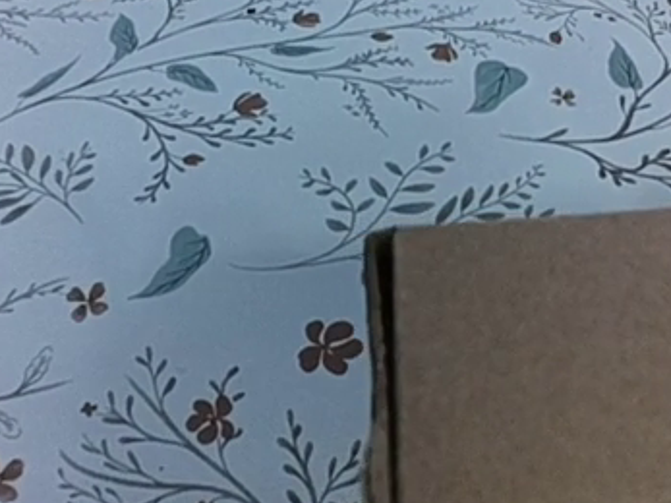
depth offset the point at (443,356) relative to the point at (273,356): -10.3 centimeters
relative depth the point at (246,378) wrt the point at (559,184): -4.0 centimeters
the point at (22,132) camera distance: 21.1 centimeters
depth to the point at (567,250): 7.1 centimeters
